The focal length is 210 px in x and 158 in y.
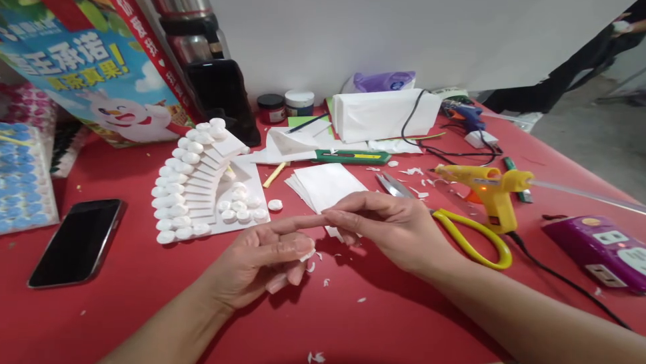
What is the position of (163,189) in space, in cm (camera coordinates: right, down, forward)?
(-21.1, 1.3, 24.5)

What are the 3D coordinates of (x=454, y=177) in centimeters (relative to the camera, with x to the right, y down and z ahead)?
(17.7, -0.6, 31.5)

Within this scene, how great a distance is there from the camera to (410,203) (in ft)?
0.642

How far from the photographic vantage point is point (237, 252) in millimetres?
156

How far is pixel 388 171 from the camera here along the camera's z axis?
36.7 centimetres

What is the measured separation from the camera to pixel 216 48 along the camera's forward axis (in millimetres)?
288

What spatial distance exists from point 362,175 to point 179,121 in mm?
338

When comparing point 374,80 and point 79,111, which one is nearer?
point 79,111

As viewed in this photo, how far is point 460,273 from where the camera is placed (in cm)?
17.6

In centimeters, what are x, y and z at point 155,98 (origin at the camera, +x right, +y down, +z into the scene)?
(-25.0, -16.6, 28.9)

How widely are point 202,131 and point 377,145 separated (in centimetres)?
29.8

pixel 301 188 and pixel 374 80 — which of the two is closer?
pixel 301 188

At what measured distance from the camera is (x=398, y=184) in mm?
344

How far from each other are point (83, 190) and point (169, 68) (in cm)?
28.7

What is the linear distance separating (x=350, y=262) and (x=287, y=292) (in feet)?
0.285

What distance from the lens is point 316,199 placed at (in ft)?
0.982

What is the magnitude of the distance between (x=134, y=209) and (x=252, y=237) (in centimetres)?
22.9

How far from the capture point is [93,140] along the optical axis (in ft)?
1.217

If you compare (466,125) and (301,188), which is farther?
(466,125)

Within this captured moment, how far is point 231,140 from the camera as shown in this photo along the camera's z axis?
0.910 feet

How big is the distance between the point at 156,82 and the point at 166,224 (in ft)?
0.860
